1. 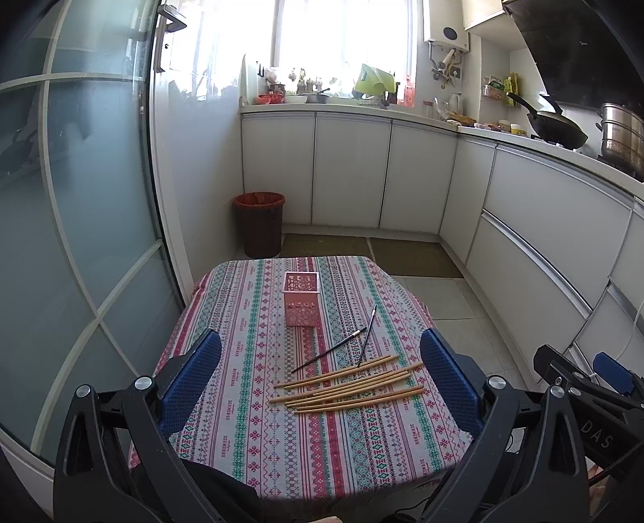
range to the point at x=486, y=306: 97 cm
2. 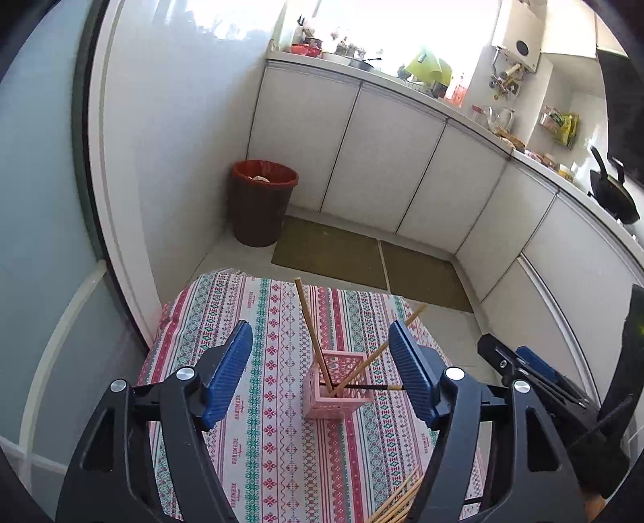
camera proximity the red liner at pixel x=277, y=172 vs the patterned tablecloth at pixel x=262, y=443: the patterned tablecloth
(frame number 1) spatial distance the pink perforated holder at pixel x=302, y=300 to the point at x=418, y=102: 179 cm
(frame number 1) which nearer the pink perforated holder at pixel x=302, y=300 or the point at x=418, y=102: the pink perforated holder at pixel x=302, y=300
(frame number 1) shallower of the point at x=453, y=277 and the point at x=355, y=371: the point at x=355, y=371
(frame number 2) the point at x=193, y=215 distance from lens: 68 cm
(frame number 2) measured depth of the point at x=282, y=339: 43 cm
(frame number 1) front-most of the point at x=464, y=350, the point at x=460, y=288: the point at x=464, y=350
